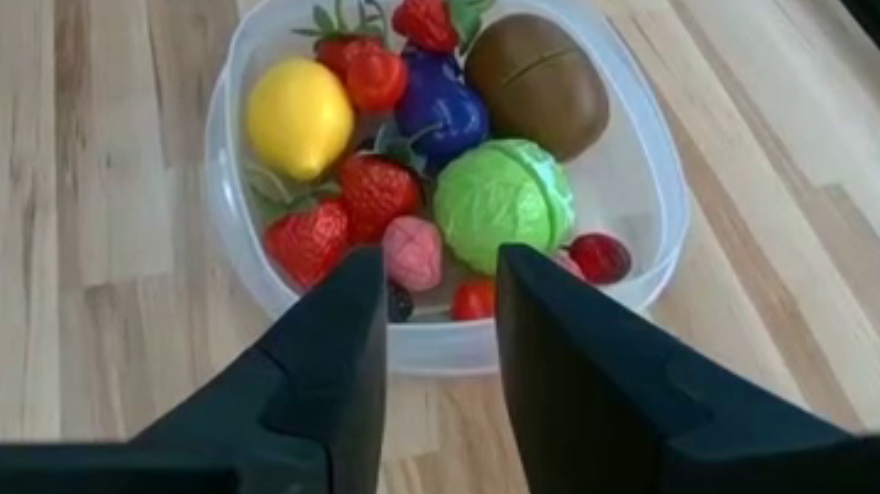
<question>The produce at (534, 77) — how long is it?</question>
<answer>6.2 centimetres.</answer>
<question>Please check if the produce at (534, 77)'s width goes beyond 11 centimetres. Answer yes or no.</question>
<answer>No.</answer>
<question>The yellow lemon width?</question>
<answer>4.3 centimetres.</answer>
